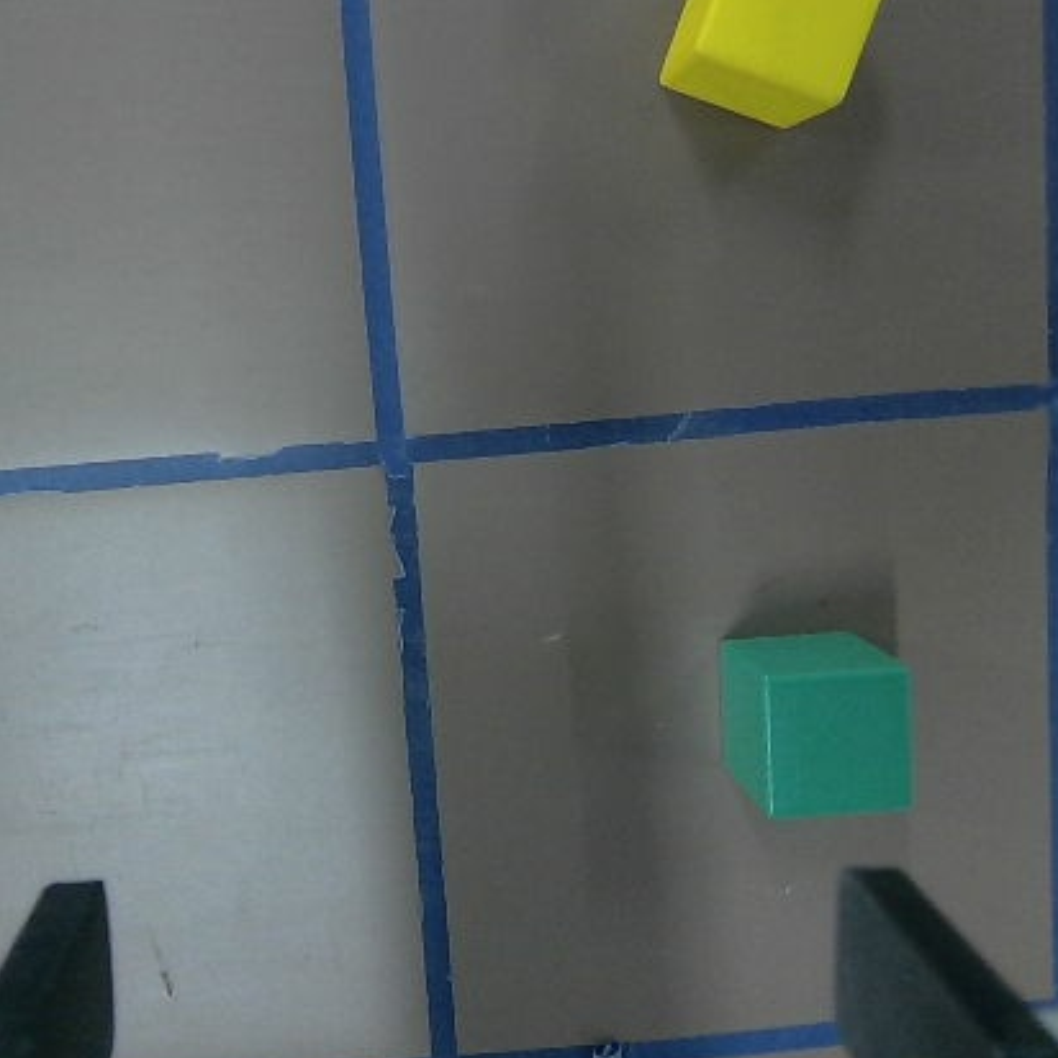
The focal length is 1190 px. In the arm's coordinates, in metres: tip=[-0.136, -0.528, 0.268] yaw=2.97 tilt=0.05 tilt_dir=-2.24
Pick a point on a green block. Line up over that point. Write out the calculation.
Green block: at (817, 707)
Spot straight below the gripper: (395, 578)
Gap right in the picture ≈ 0.137 m
Gap up in the picture ≈ -0.038 m
Picture right, in the arm's axes = (cos(yaw), sin(yaw)) = (cos(2.97), sin(2.97)) = (-0.985, 0.171)
Picture up, in the arm's axes = (-sin(yaw), cos(yaw)) = (-0.171, -0.985)
Move = gap right × picture right + gap up × picture up = 0.137 × (-0.985, 0.171) + (-0.038) × (-0.171, -0.985) = (-0.128, 0.061) m
Goal = tip + move = (-0.136, -0.528) + (-0.128, 0.061) = (-0.264, -0.467) m
Distance to move = √((-0.128)² + 0.061²) = 0.142 m
Lined up before moving (within 0.02 m)? 0.142 ≥ 0.02, so no
